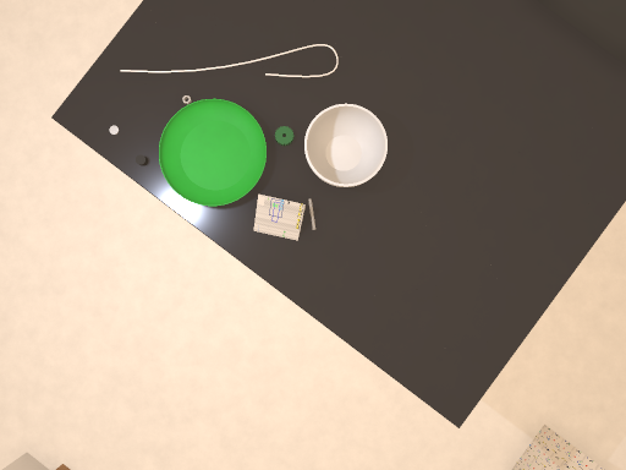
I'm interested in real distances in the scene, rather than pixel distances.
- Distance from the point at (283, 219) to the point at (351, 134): 23.7cm
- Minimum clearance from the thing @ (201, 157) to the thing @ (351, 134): 8.4cm
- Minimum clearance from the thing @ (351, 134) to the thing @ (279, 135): 4.2cm
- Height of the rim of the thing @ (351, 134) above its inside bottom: 7.1cm
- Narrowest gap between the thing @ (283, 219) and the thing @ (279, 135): 11.8cm
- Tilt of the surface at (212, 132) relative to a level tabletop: 0°
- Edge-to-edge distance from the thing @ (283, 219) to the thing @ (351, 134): 6.0cm
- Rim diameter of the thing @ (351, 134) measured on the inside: 15.7cm
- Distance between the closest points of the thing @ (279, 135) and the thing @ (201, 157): 2.5cm
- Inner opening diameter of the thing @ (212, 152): 22.3cm
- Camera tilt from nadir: 2°
